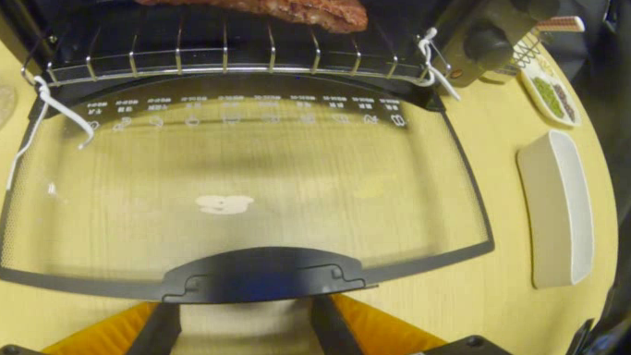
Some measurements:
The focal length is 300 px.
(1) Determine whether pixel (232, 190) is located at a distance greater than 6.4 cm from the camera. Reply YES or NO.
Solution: YES
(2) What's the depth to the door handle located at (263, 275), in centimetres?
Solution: 11.2 cm
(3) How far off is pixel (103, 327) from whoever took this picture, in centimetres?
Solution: 8.3 cm
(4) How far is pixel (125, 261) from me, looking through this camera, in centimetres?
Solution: 12.6 cm
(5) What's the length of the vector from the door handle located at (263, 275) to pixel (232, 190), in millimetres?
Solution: 64 mm
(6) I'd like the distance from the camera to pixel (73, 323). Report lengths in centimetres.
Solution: 10.7 cm
